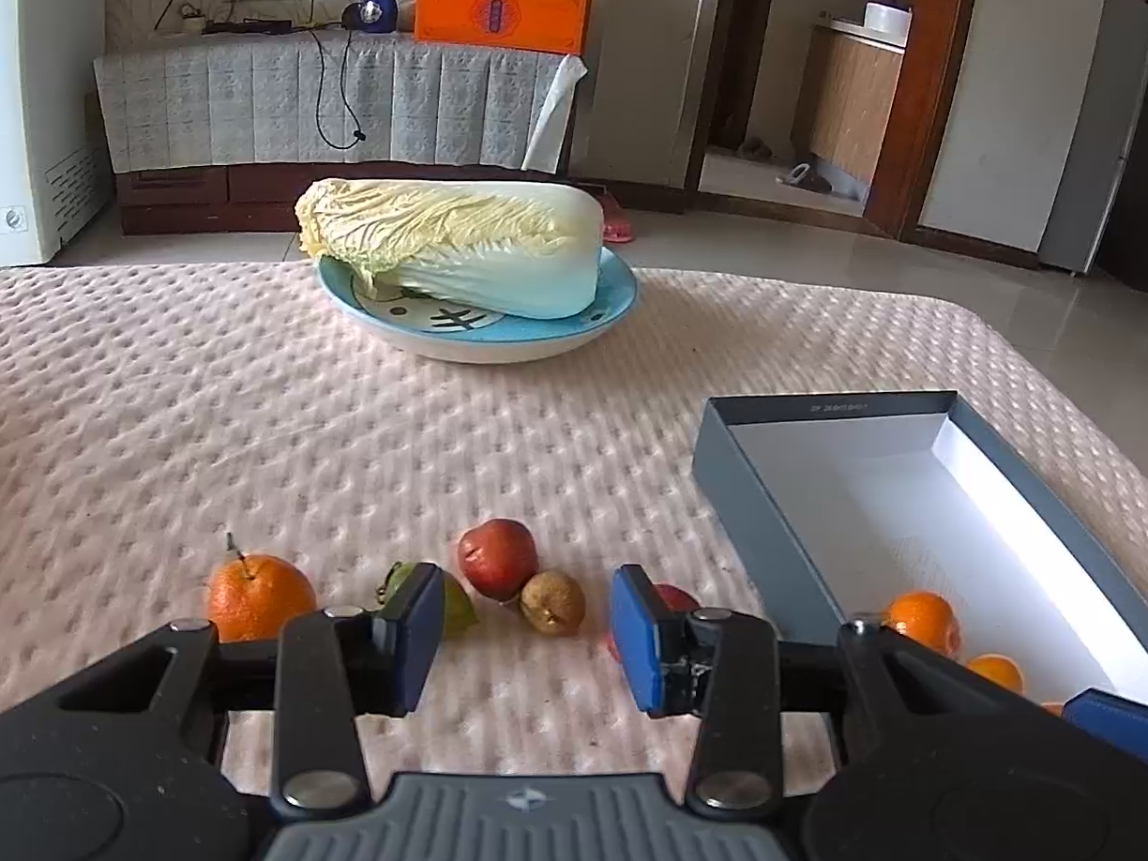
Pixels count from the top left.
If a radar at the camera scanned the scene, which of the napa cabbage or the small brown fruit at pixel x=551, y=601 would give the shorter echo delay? the small brown fruit
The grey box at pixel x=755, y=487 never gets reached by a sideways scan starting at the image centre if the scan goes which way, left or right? left
